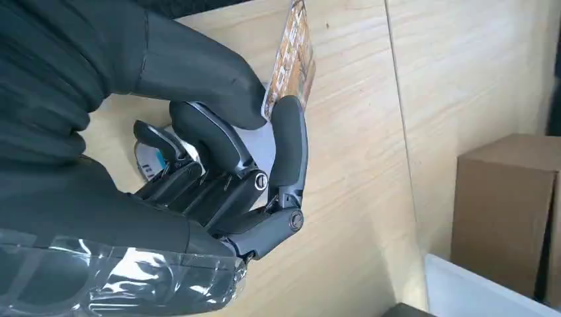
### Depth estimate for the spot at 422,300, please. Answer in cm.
43.9 centimeters

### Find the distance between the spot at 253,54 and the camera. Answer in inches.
8.6 inches

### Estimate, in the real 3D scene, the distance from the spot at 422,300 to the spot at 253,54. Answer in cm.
44.2 centimeters

